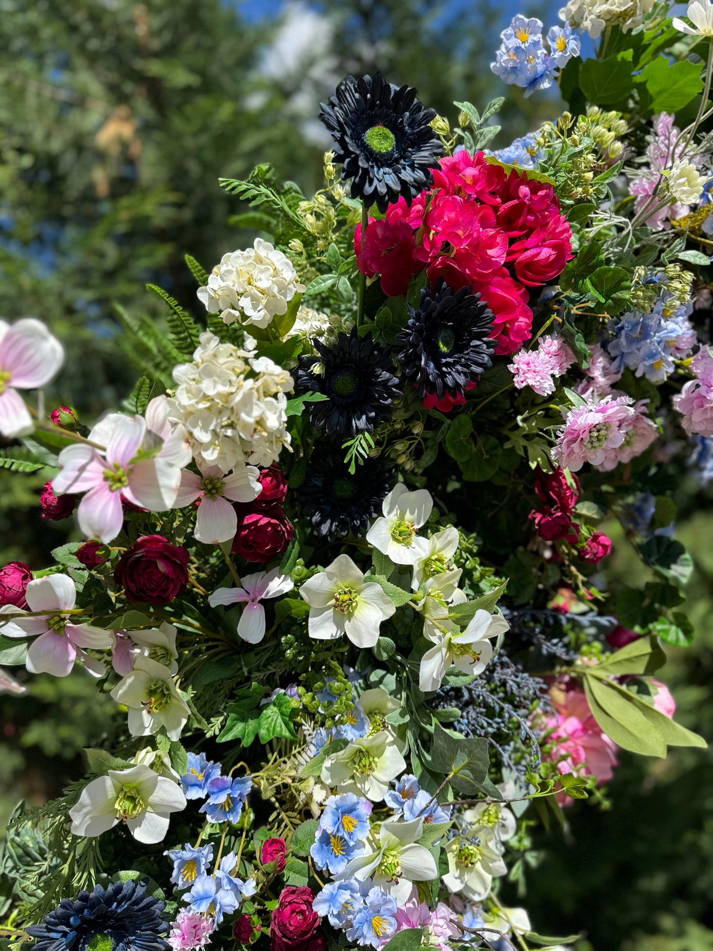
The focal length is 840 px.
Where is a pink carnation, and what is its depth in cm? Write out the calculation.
Position in the image: (592, 432)
Opposite edges: (557, 461), (630, 399)
Apparent size = √((630 − 557)² + (461 − 399)²) = 96 px
Real size ≈ 7.2 cm
Depth = focal length × real size / apparent size = 840 × 7.2 / 96 = 63.0 cm
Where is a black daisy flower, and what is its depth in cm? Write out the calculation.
Position in the image: (381, 139)
Opposite edges: (351, 76), (410, 204)
Apparent size = √((410 − 351)² + (204 − 76)²) = 141 px
Real size ≈ 9.7 cm
Depth = focal length × real size / apparent size = 840 × 9.7 / 141 = 57.8 cm
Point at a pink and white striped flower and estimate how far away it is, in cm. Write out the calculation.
Position in the image: (218, 499)
Opposite edges: (193, 534), (247, 466)
Apparent size = √((247 − 193)² + (534 − 466)²) = 87 px
Real size ≈ 5.9 cm
Depth = focal length × real size / apparent size = 840 × 5.9 / 87 = 57.0 cm
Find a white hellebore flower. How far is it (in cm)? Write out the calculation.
Position in the image: (128, 804)
Opposite edges: (69, 811), (184, 796)
Apparent size = √((184 − 69)² + (811 − 796)²) = 116 px
Real size ≈ 7.9 cm
Depth = focal length × real size / apparent size = 840 × 7.9 / 116 = 57.2 cm
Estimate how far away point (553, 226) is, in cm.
63.3
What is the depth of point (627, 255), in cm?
67.1
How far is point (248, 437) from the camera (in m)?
0.538
